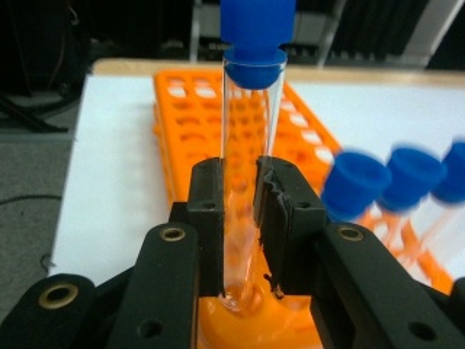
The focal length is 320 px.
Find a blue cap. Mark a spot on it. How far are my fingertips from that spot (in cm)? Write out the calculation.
Where the fingertips would meet: pixel (239, 196), depth ≈ 11.4 cm
Blue cap: pixel (358, 179), depth ≈ 8.5 cm
Forward = object depth - fingertip depth = 8.5 - 11.4 = -2.9 cm
Right of the fingertips ≈ 3.0 cm
Down from the fingertips ≈ -0.6 cm
Total distance = √(forward² + right² + down²) = √((-2.9)² + 3.0² + (-0.6)²) = 4.2 cm
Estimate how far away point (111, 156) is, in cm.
26.2
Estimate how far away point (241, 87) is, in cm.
6.2
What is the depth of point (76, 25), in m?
1.525
